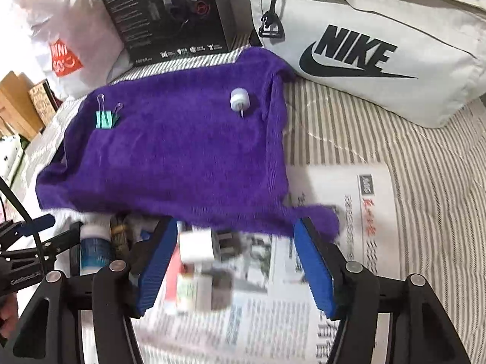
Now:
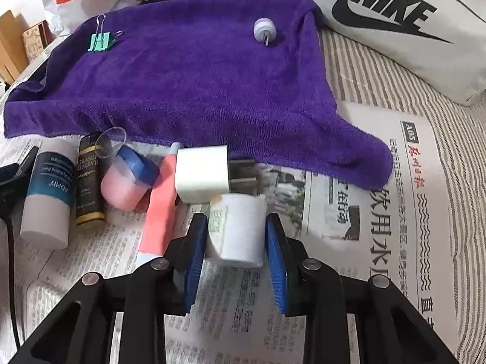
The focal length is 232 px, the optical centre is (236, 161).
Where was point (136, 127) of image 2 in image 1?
[149, 214]
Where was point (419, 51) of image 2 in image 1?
[384, 90]
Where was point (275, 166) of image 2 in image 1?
[249, 233]
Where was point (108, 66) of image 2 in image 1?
[117, 148]
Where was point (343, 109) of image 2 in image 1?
[305, 176]
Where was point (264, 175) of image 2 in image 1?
[242, 241]
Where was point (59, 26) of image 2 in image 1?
[63, 94]
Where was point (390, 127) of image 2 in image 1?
[346, 184]
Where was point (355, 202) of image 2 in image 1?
hidden
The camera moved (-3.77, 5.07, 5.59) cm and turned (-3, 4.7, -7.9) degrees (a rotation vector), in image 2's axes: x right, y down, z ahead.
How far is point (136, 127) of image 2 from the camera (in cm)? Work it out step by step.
Match in image 1: (149, 214)
Lens distortion: too large to triangulate
Depth ≈ 14.7 cm
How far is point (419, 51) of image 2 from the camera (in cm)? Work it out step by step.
Match in image 1: (384, 90)
Lens distortion: too large to triangulate
Depth ≈ 17.4 cm
